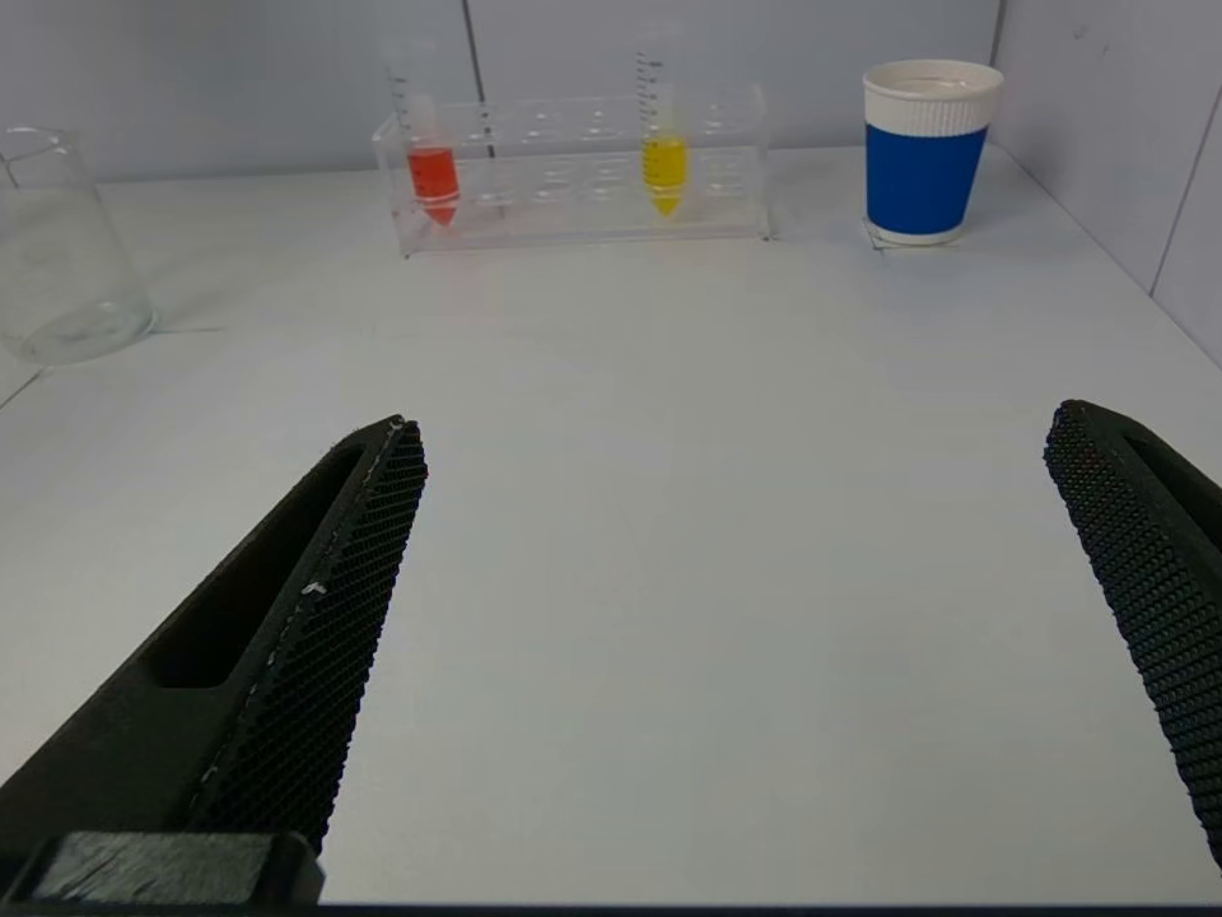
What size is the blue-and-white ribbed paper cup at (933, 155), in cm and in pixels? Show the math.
Real size ≈ 10.8 cm
Edge pixels: (933, 60), (933, 243)
Size in the image = 243 - 60 = 183 px
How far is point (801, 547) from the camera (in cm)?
30.4
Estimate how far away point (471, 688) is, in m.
0.26
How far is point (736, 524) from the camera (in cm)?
31.6
